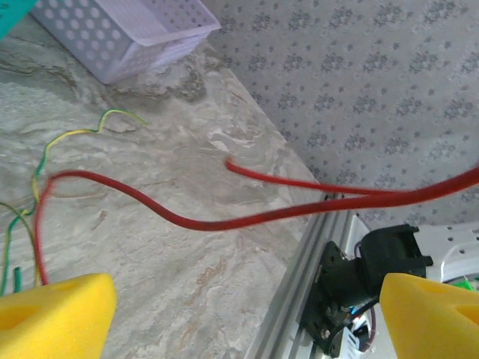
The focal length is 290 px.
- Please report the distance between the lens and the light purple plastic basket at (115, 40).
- 31.3 cm
